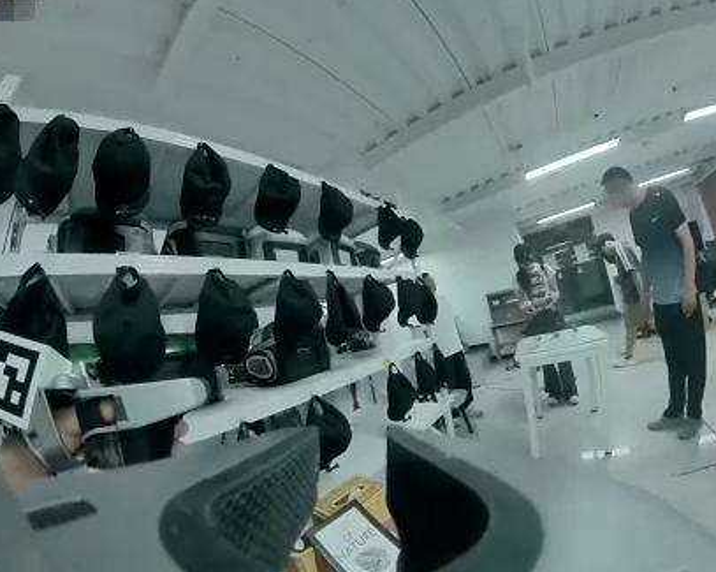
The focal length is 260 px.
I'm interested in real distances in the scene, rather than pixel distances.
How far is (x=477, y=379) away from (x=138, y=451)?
4.307 metres

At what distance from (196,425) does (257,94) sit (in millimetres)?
2021

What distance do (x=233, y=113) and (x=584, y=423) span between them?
3600 mm

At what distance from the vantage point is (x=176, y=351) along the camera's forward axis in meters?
0.704

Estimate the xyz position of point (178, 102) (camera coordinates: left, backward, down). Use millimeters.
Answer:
(1212, -1405, -1268)

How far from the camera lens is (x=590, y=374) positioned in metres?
1.756

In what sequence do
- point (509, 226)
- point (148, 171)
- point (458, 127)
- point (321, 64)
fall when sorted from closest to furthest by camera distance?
point (148, 171) → point (321, 64) → point (458, 127) → point (509, 226)

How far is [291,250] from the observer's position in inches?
44.04

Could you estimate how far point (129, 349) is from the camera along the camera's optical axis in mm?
420

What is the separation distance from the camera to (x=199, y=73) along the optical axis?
1263mm

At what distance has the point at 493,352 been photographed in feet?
14.311

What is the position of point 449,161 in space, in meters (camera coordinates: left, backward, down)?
(-1.108, -2.986, -1.521)

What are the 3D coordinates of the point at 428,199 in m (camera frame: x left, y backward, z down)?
(-1.080, -3.929, -1.330)

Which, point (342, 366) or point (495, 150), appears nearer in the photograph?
point (342, 366)

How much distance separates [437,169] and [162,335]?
3386 millimetres

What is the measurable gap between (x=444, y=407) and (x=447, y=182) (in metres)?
3.077

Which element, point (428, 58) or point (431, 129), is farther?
point (431, 129)

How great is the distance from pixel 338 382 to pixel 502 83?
2.470 meters

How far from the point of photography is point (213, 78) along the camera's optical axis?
1340 mm

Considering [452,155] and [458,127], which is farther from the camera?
[452,155]

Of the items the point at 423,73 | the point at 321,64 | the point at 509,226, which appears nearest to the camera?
the point at 321,64

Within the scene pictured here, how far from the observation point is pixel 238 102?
1604mm

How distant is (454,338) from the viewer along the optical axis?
2.653 metres
